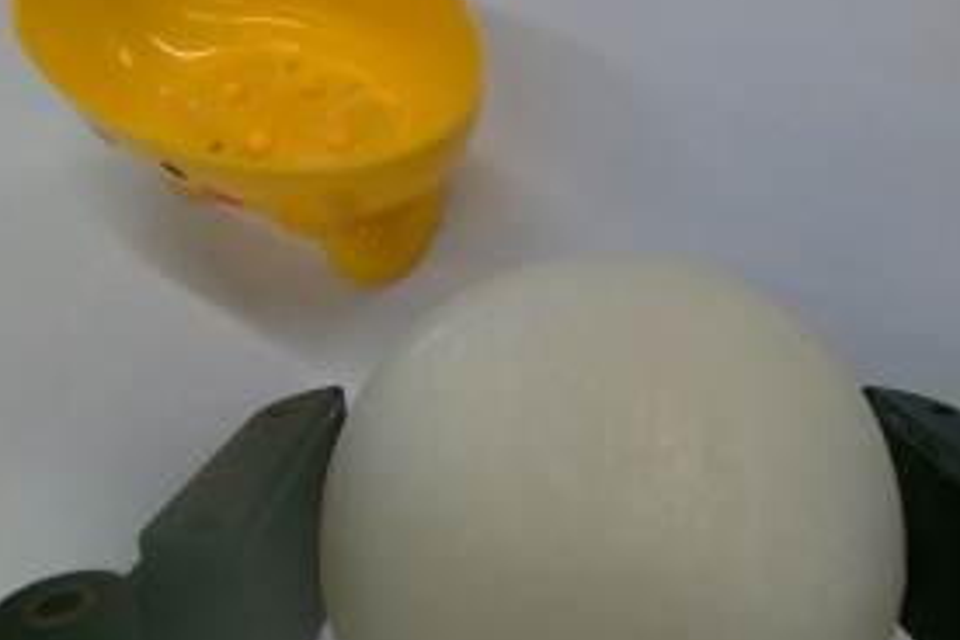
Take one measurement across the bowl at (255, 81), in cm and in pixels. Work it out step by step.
True span ≈ 8.3 cm
Edge pixels: (95, 130), (471, 130)
Span in the image = 471 - 95 = 376 px
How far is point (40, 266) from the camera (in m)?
0.221
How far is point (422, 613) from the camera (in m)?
0.075
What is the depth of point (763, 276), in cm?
19.1
